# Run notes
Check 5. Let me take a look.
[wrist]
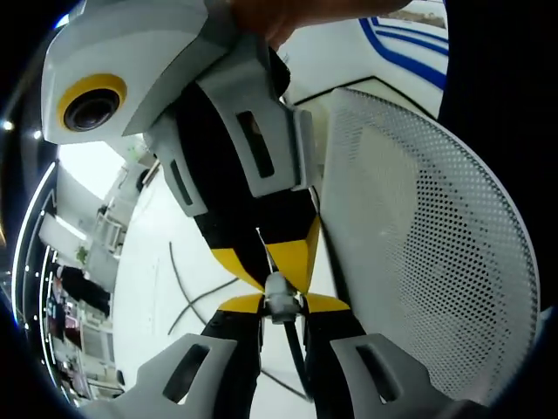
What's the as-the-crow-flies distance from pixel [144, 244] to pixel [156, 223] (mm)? around 121 millimeters
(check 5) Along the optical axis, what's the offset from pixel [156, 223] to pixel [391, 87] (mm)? around 881 millimeters
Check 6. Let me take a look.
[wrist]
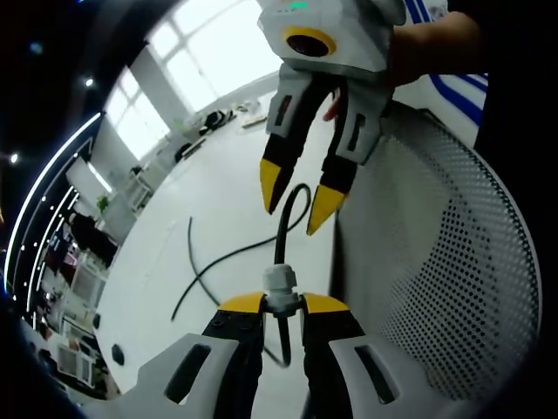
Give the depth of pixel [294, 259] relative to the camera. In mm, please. around 324 millimeters
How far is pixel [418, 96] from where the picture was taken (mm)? around 1503 millimeters
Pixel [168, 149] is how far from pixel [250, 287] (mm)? around 1647 millimeters
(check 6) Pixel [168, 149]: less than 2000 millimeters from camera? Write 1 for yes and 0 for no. 1
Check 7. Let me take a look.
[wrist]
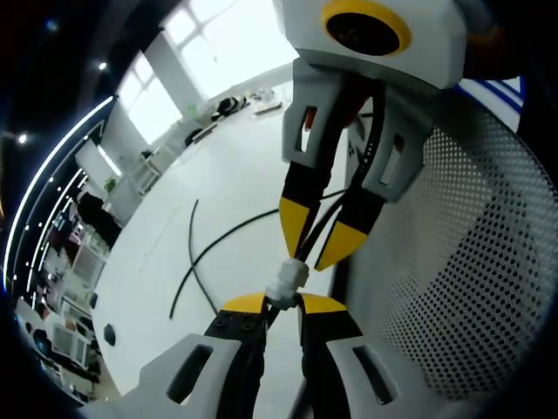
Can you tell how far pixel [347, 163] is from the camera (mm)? around 388 millimeters
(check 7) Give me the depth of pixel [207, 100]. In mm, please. around 2227 millimeters
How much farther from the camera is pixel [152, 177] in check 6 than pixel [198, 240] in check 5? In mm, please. 2190 millimeters
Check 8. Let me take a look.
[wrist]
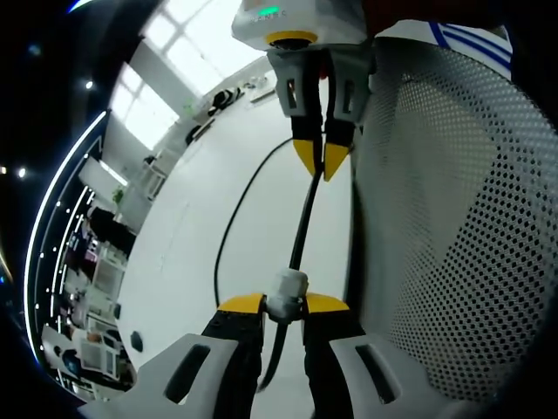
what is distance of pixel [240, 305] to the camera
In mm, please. around 88 millimeters
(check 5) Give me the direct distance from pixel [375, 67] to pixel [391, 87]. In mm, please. around 383 millimeters
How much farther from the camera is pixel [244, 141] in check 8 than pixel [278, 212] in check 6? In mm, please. 215 millimeters
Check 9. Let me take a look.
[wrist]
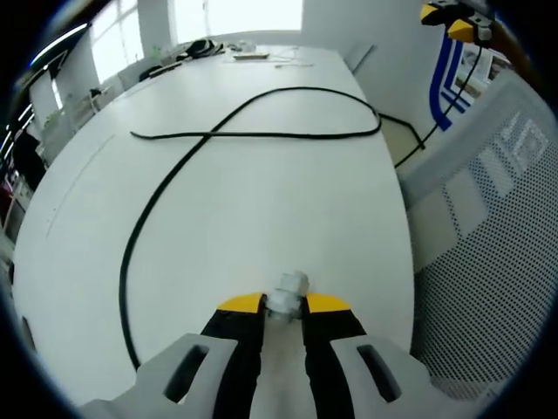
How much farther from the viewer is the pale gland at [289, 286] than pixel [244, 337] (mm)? around 38 millimeters
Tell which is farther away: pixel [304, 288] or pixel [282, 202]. pixel [282, 202]
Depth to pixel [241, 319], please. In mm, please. around 73 millimeters
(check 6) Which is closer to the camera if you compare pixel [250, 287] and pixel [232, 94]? pixel [250, 287]
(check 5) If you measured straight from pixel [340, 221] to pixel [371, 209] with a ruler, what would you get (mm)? around 85 millimeters
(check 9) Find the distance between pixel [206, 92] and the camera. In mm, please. around 346 millimeters
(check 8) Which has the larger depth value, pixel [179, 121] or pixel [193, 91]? pixel [179, 121]
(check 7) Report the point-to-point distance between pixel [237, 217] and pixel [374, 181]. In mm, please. around 365 millimeters
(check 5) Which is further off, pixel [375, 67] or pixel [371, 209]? pixel [375, 67]
